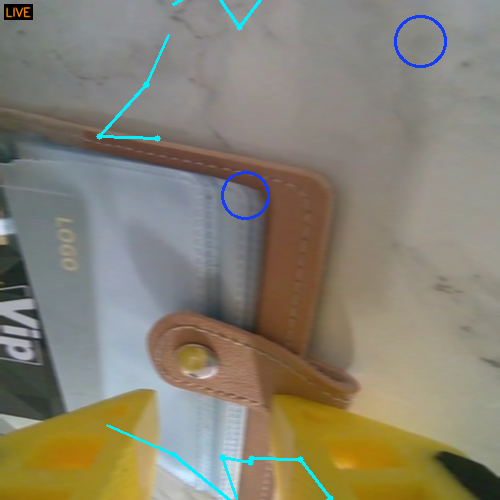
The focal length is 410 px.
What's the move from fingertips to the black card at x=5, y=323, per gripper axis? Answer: Left by 6.1cm, up by 0.4cm and forward by 2.9cm
